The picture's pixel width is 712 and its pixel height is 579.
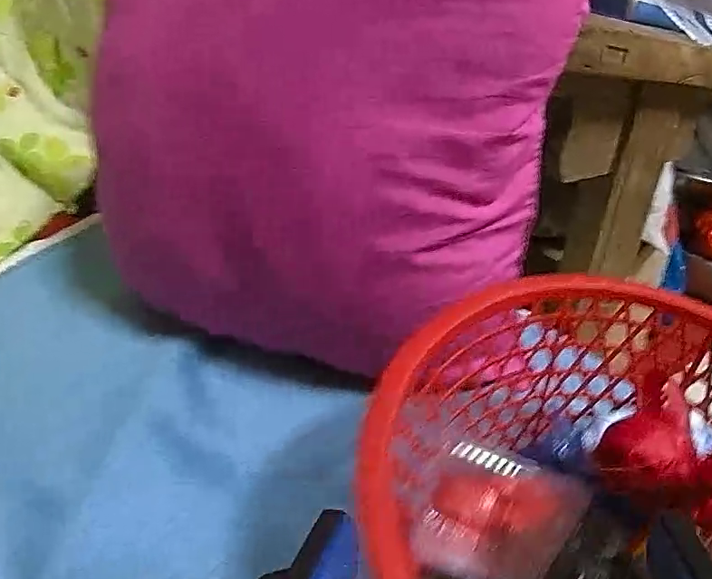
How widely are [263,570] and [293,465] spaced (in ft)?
0.242

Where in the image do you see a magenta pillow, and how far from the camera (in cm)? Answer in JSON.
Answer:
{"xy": [337, 91], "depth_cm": 26.4}

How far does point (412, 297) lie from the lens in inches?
11.79

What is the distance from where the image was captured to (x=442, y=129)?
0.845ft

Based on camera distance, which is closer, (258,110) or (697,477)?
(697,477)

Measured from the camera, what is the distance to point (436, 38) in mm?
241

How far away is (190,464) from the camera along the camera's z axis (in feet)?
1.103

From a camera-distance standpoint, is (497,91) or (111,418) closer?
(497,91)

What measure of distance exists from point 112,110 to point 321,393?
0.249m

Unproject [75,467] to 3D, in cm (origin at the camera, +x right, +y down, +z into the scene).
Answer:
(-19.9, 10.9, 33.4)

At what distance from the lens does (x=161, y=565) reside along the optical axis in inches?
11.03

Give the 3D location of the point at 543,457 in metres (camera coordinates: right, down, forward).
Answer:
(0.088, 0.079, 0.244)

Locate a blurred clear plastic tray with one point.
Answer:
[496, 513]

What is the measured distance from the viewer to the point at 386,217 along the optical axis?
0.916 ft

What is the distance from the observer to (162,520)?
304mm

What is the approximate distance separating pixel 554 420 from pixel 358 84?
0.654ft

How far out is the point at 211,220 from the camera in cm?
32.8

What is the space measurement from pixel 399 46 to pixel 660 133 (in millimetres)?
377

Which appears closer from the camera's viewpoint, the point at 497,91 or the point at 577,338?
the point at 497,91
